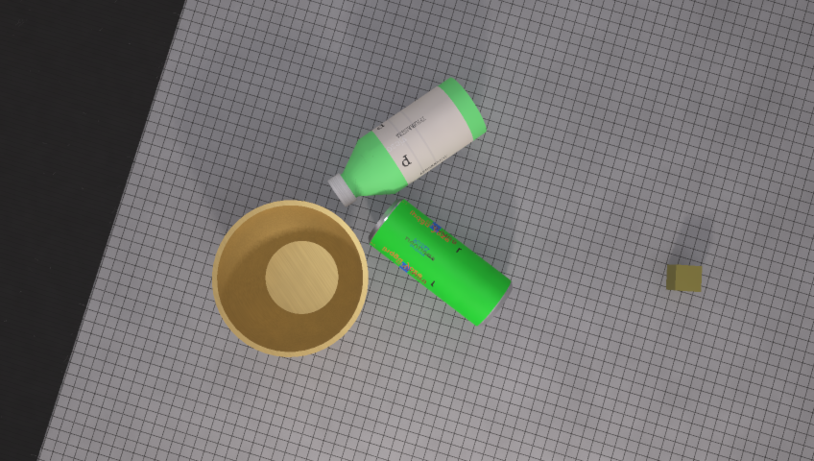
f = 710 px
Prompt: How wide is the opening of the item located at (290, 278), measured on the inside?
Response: 127 millimetres

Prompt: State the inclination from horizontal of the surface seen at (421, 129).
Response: 2°

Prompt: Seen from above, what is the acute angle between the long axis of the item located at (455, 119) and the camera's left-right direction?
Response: 34°

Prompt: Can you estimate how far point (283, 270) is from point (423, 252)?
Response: 144 millimetres

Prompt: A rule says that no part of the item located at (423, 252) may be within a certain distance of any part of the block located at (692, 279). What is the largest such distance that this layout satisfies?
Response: 151 millimetres

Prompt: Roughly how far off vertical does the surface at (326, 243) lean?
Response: 35°

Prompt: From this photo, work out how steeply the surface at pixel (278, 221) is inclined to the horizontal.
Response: 65°

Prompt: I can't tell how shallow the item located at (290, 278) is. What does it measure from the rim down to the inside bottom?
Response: 65 millimetres

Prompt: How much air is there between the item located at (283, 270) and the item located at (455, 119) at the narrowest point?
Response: 18 millimetres

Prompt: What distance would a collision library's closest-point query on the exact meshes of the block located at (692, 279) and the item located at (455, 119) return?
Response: 215 millimetres

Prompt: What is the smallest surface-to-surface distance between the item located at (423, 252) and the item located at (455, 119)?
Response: 6 millimetres

